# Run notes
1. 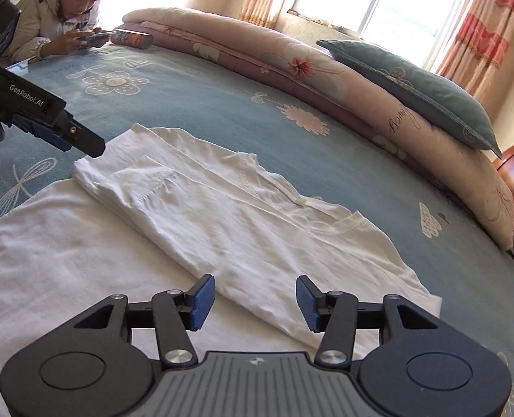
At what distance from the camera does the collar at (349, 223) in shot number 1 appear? I'd say 33.9 centimeters.
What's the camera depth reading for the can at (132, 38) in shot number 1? It's roughly 77.5 centimeters from the lens.
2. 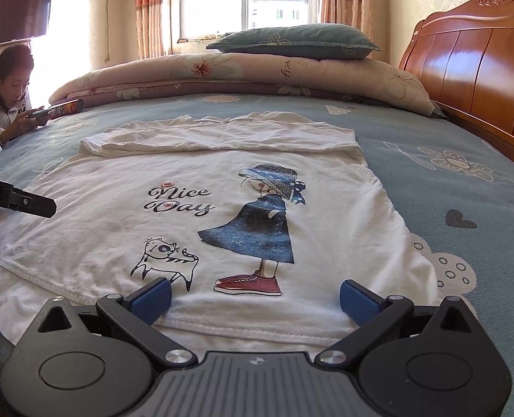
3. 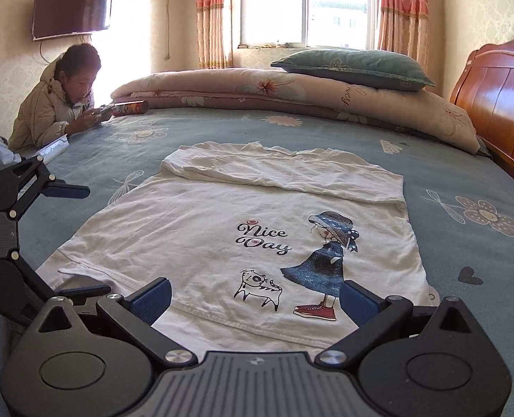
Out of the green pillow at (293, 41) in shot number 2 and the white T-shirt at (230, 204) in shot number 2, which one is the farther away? The green pillow lies farther out.
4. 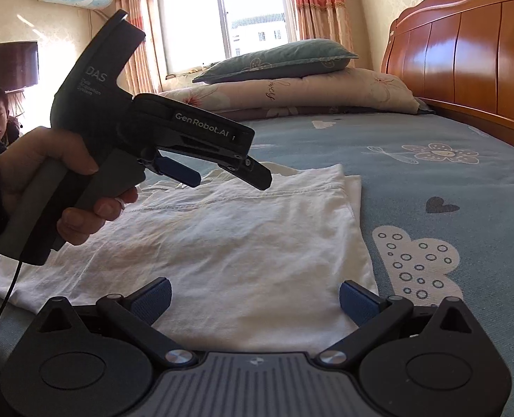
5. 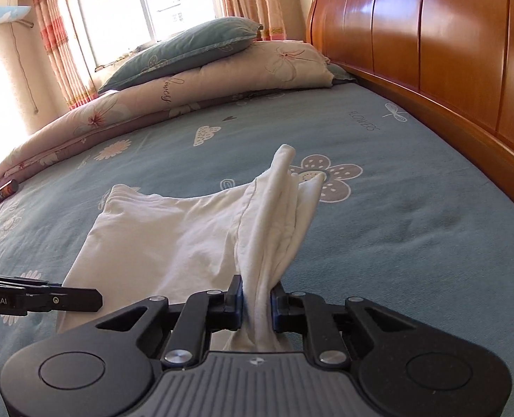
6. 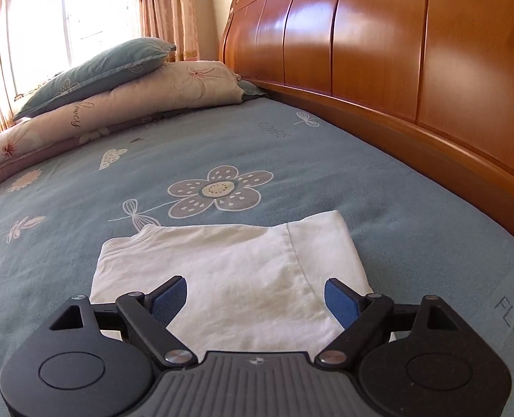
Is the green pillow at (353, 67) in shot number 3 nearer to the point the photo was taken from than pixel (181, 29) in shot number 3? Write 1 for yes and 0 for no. 1
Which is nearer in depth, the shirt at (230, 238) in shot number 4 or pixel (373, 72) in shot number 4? The shirt at (230, 238) in shot number 4.
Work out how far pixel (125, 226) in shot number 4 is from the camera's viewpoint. It's roughly 26.0 centimeters from the lens.
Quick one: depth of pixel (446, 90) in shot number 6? About 28.5 centimeters from the camera.
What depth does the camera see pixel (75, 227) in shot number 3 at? Its depth is about 34.1 centimeters.
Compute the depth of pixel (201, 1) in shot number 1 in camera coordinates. Somewhere near 181.9 centimeters.
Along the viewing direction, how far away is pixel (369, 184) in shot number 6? I'd say 34.1 centimeters.
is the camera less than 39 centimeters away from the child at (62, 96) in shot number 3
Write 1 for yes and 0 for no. 0
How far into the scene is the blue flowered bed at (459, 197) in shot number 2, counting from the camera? Approximately 25.2 centimeters.
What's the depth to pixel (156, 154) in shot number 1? Roughly 32.7 centimeters.
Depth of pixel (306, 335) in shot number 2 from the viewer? I'd estimate 12.2 centimeters.
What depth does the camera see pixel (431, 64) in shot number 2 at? The camera is 94.7 centimeters from pixel (431, 64) in shot number 2.
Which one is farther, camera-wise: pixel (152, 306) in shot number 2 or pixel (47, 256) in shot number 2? Pixel (47, 256) in shot number 2, I'd say.
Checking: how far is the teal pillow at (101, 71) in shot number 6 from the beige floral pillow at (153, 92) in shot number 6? Roughly 24.2 centimeters in a straight line.
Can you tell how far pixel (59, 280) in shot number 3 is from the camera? Approximately 24.5 centimeters.
